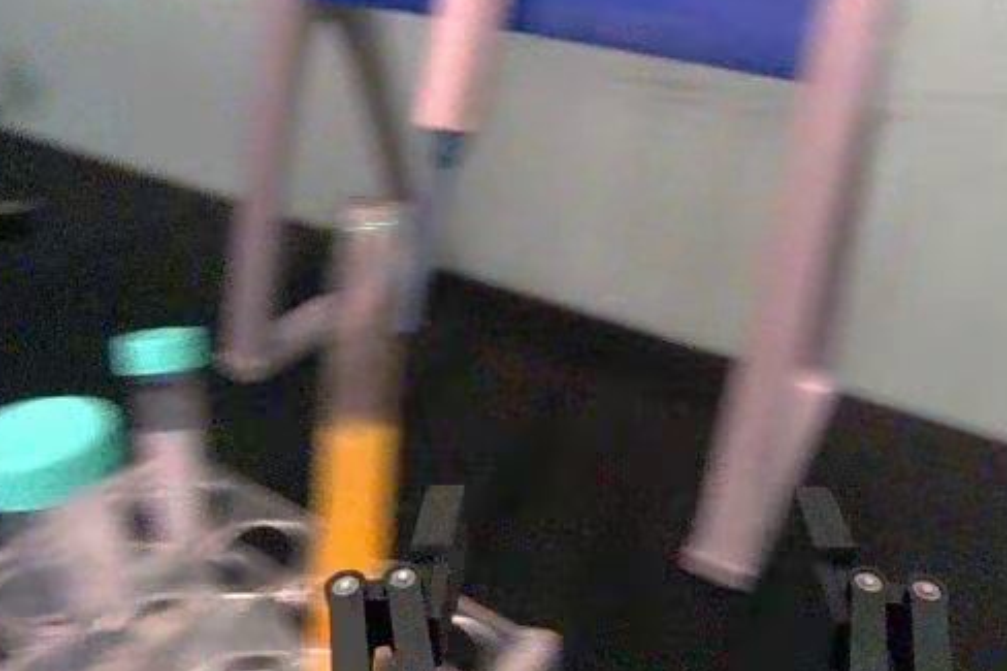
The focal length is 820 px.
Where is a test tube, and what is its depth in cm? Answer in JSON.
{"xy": [29, 465], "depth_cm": 19.6}
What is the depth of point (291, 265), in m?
0.571
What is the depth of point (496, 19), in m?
0.341
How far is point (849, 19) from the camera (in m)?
0.287
